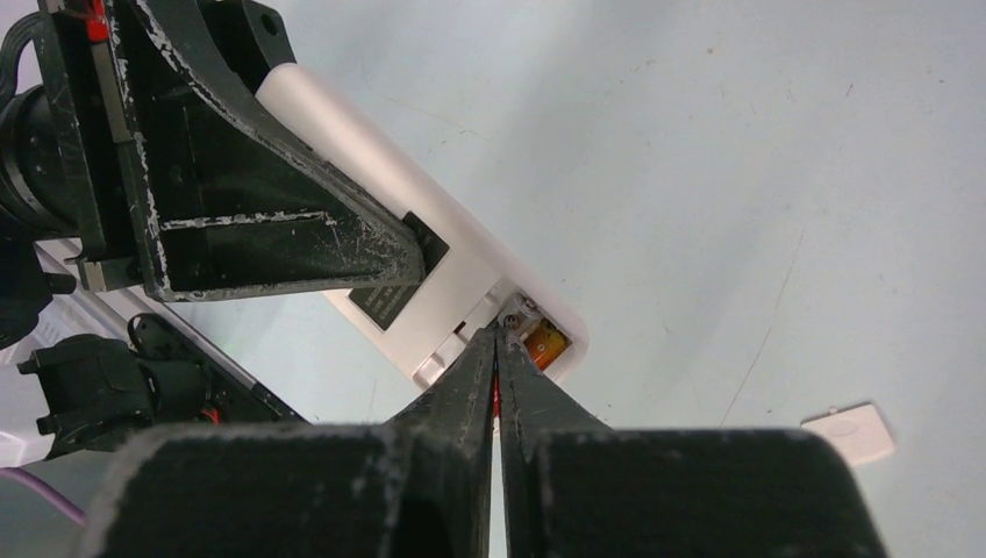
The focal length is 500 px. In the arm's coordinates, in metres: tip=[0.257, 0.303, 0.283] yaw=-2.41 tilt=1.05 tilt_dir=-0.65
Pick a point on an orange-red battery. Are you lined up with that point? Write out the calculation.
Orange-red battery: at (545, 343)
Where the gripper would land, going straight down: (598, 347)
Gap right in the picture ≈ 0.014 m, ignoring height (the point only appears left of the landing spot because of the viewpoint)
Gap up in the picture ≈ -0.001 m
Picture right, in the arm's axes = (cos(yaw), sin(yaw)) = (cos(-2.41), sin(-2.41)) = (-0.744, -0.668)
Picture up, in the arm's axes = (-sin(yaw), cos(yaw)) = (0.668, -0.744)
Move = gap right × picture right + gap up × picture up = 0.014 × (-0.744, -0.668) + (-0.001) × (0.668, -0.744) = (-0.011, -0.009) m
Target = tip + move = (0.257, 0.303) + (-0.011, -0.009) = (0.246, 0.294) m
Distance to move = √((-0.011)² + (-0.009)²) = 0.014 m
Lined up (within 0.02 m)? 0.014 < 0.02, so yes
